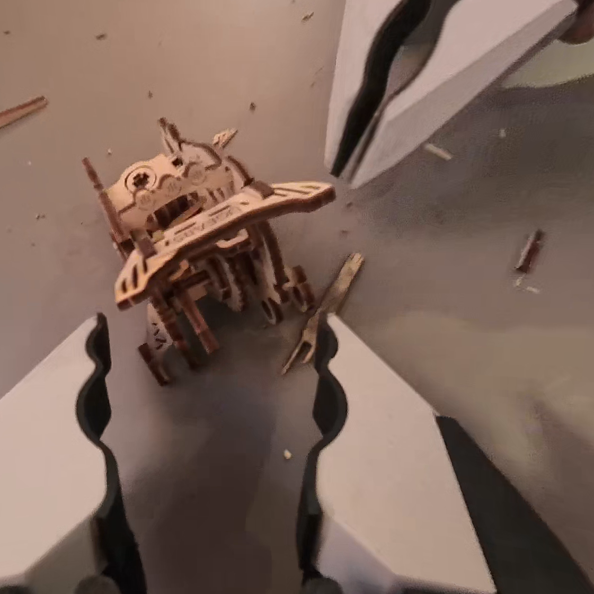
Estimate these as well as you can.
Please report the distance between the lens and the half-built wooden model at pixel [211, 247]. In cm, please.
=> 13 cm
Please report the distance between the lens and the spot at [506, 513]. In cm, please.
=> 7 cm
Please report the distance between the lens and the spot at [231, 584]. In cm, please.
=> 13 cm
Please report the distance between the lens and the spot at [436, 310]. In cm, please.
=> 18 cm
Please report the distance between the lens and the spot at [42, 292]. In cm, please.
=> 16 cm
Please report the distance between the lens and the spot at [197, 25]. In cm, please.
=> 23 cm
